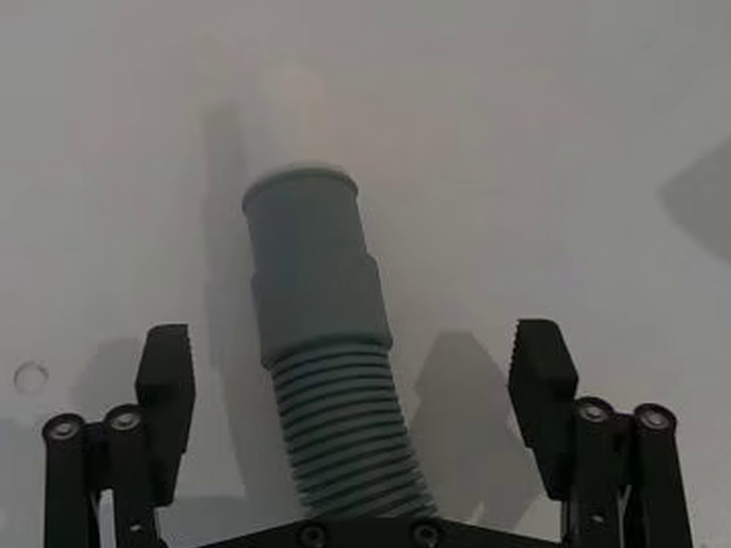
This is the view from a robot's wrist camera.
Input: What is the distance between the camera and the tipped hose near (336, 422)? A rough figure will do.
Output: About 16 centimetres from the camera.
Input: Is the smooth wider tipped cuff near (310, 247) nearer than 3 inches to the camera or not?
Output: No
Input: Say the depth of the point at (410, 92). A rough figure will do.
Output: Roughly 20 centimetres from the viewpoint.
